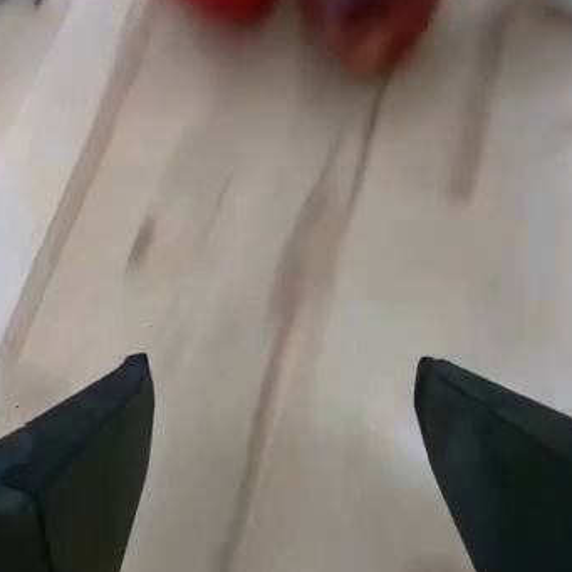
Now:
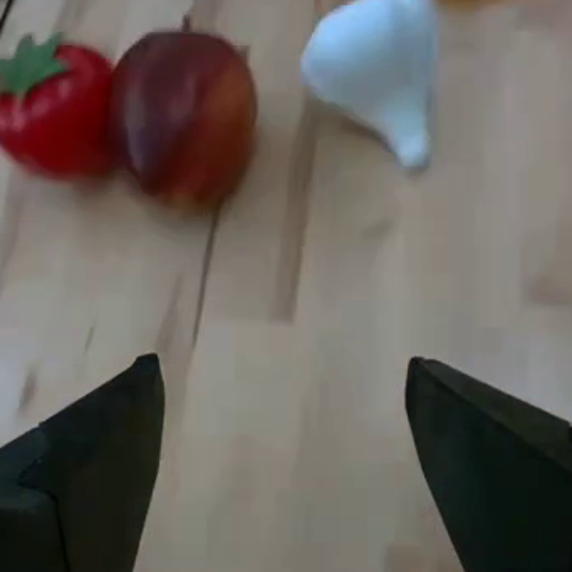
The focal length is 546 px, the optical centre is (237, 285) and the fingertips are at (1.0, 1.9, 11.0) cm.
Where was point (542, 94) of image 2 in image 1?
out of view
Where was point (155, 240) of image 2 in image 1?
[309, 98]
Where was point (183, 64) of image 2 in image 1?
out of view
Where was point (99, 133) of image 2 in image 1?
out of view
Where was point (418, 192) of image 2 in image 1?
out of view
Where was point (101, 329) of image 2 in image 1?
[239, 181]
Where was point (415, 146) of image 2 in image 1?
out of view
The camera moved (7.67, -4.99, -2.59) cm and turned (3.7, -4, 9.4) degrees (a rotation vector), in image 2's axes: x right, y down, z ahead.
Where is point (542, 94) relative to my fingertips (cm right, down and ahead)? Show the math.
In image 1: out of view, so can't triangulate
Estimated depth ≈ 23.1 cm
Right of the camera ≈ 13.1 cm
Down from the camera ≈ -8.2 cm
From the fingertips = (right, down, depth) − fingertips = (13.1, -8.2, 23.1) − (1.0, 1.9, 11.0) = (12.1, -10.1, 12.1) cm
Between the fingers? no
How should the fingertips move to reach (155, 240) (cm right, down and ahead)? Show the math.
In image 1: (309, 98)
Lens distortion: small
Without the rotation = (309, 98) rotated by (-3.7, 4, -9.4) degrees = (318, 123)
Parallax in x = 318 − 155 = 163 px
Pixels from centre = 318 − 237 = 81 px
Depth = (focal length × move right − pixels from centre × move ahead) ÷ parallax = (546 × 7.67 − 81 × (-2.59)) ÷ 163 = (4187.82 − (-209.79)) ÷ 163 = 4397.61 ÷ 163 = 27.0 cm
Right of the camera = (x − centre x) × depth ÷ focal length = (155 − 237) × 27.0 ÷ 546 = -4.1 cm
Down from the camera = (y − centre y) × depth ÷ focal length = (240 − 285) × 27.0 ÷ 546 = -2.2 cm
From the fingertips = (right, down, depth) − fingertips = (-4.1, -2.2, 27.0) − (1.0, 1.9, 11.0) = (-5.1, -4.1, 16.0) cm
Between the fingers? no
